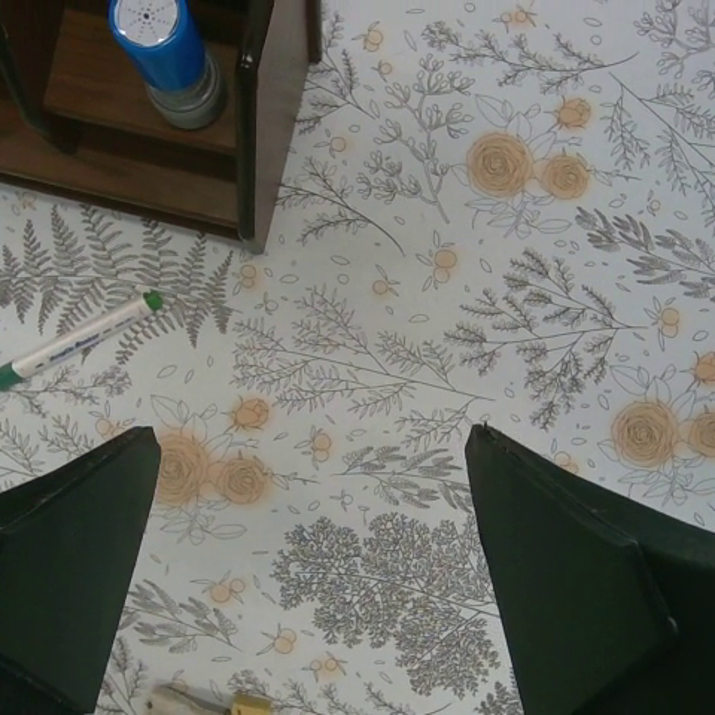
### Along the direction of approach, how far does the dark brown wooden organiser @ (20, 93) lie ahead of the tips?
Approximately 16.8 cm.

### Where does the dark brown wooden organiser sit, left or right, with respect to the gripper?
Left for the dark brown wooden organiser.

